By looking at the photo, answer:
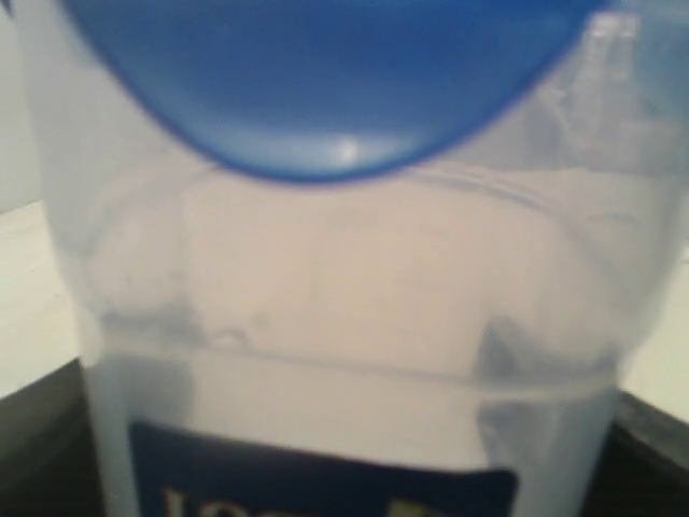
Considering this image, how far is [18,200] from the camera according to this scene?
54.6 centimetres

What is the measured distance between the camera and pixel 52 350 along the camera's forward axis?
309 millimetres

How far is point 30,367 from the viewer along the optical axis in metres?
0.29

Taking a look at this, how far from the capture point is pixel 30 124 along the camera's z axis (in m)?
0.55

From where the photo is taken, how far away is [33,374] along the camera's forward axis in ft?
0.94

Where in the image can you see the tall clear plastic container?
(346, 322)

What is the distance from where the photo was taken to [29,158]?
0.55 meters

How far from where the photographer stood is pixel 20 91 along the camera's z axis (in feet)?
1.75
